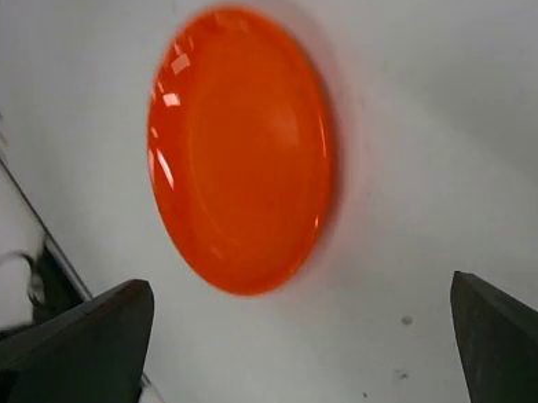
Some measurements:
How far is the glossy orange plate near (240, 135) from the end effector fingertips?
A: 34 cm
B: 16 cm
Answer: B: 16 cm
